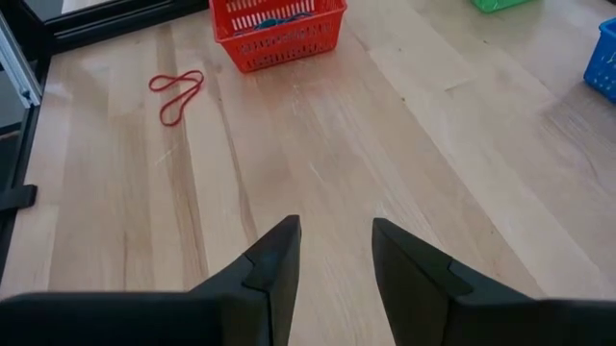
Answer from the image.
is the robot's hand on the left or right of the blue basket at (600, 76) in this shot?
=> Left.
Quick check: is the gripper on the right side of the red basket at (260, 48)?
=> Yes.
